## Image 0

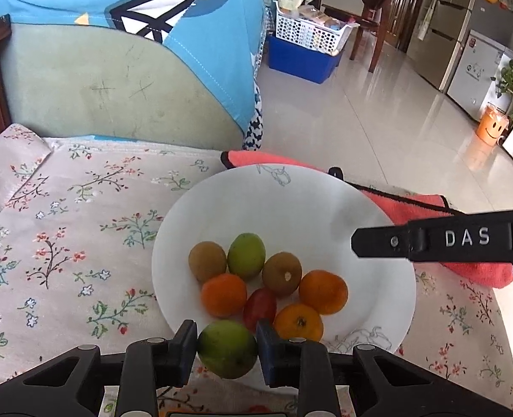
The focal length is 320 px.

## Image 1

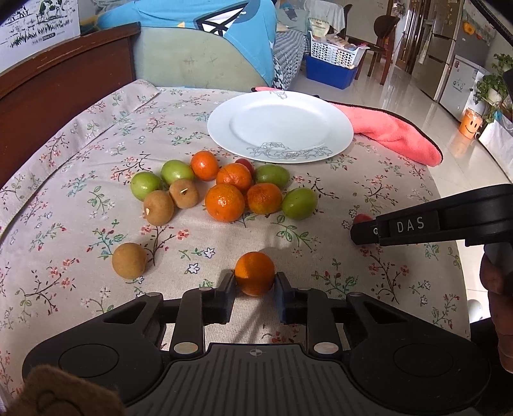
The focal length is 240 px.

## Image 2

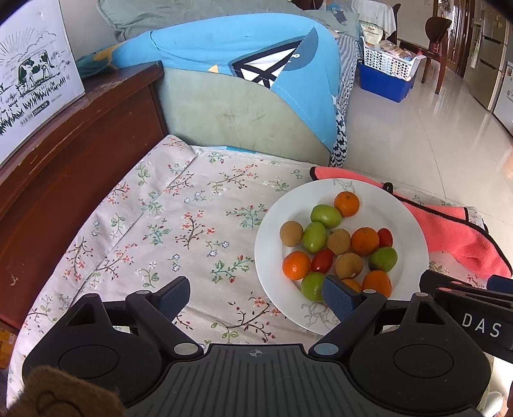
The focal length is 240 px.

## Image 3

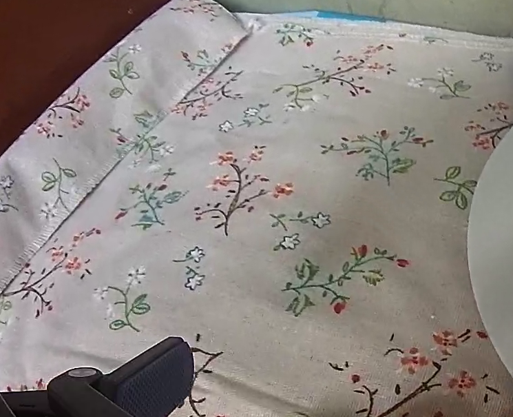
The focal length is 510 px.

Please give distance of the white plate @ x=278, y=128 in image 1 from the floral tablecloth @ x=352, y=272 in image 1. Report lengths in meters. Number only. 0.229
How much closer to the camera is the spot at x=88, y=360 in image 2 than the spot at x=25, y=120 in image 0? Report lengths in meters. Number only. 0.285
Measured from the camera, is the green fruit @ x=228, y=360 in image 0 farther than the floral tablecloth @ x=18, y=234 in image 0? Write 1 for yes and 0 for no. 0
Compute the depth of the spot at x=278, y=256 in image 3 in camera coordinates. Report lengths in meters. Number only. 0.239
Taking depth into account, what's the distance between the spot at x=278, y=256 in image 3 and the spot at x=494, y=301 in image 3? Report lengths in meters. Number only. 0.101
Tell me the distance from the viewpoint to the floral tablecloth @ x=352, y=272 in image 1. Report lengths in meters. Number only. 0.190
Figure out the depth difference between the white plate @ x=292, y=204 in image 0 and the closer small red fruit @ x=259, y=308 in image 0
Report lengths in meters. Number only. 0.097
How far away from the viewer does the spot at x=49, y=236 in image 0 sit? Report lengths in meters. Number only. 0.230
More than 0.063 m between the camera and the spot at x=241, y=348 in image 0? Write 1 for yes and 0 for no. 1
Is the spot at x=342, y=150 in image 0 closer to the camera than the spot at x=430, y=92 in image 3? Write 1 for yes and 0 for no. 0
